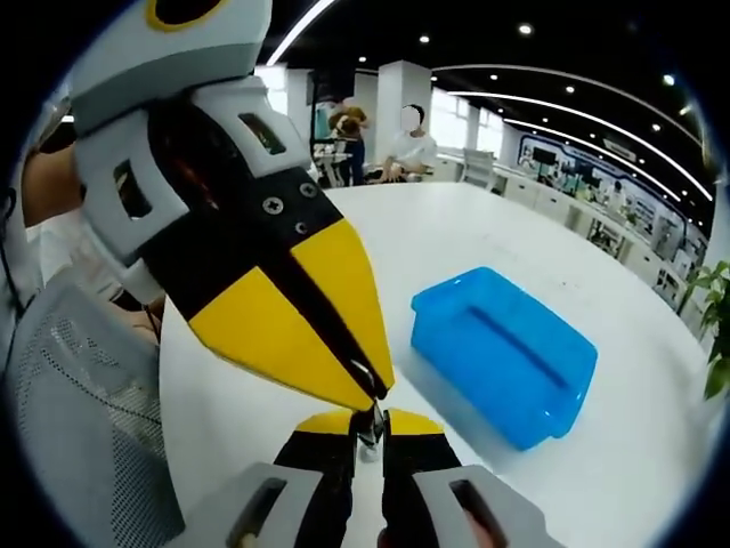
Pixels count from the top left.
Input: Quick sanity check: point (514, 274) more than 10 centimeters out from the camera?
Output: Yes
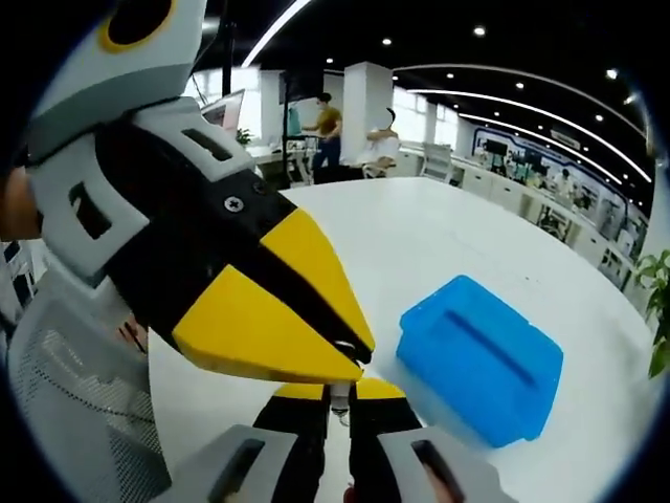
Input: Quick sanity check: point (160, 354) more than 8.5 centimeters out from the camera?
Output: Yes
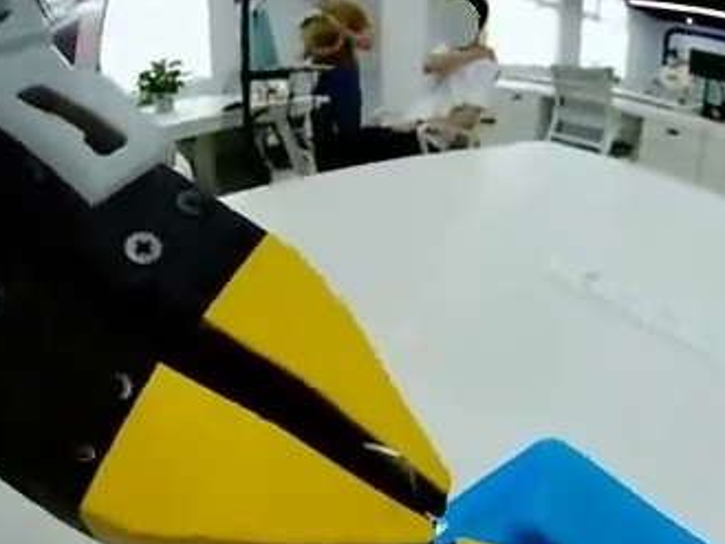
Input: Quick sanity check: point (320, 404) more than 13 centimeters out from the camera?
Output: No
